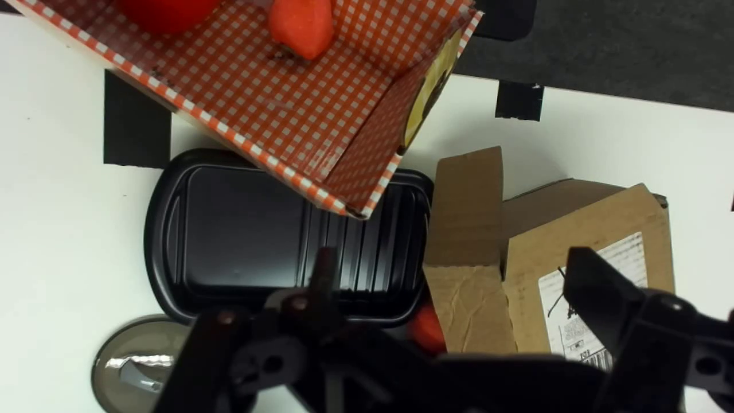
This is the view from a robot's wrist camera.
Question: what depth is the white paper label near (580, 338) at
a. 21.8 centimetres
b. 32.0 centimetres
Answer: b. 32.0 centimetres

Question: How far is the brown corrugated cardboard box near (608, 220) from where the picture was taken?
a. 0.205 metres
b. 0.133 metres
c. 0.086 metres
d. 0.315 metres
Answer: d. 0.315 metres

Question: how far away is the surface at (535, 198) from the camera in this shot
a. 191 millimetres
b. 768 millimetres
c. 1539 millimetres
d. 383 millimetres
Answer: d. 383 millimetres

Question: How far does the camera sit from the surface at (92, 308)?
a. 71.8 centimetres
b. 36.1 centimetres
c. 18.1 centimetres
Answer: b. 36.1 centimetres

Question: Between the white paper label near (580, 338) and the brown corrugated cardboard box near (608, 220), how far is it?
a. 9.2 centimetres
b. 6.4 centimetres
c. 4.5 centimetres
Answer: a. 9.2 centimetres

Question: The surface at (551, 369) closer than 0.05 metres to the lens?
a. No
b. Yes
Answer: a. No

